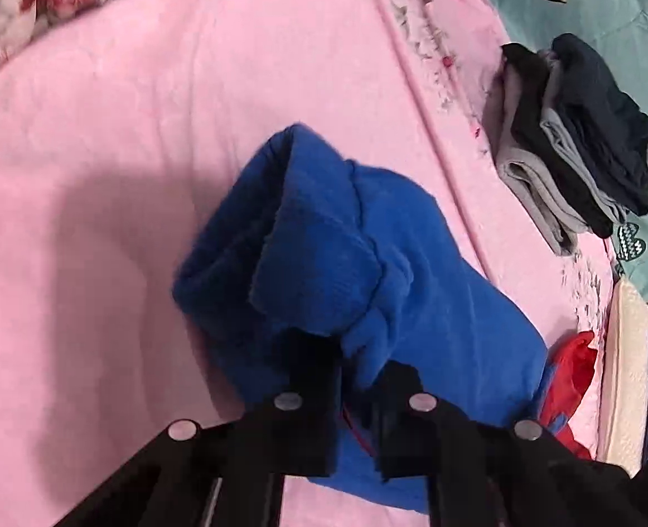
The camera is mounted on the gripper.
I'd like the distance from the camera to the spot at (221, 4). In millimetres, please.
That's 174 mm.

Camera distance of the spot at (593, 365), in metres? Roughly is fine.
The spot at (593, 365) sits about 0.44 m away.

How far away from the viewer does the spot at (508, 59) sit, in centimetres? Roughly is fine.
Roughly 39 cm.

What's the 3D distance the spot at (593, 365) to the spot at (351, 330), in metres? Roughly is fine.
roughly 0.58 m

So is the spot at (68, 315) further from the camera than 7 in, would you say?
No.

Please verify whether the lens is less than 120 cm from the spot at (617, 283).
Yes.

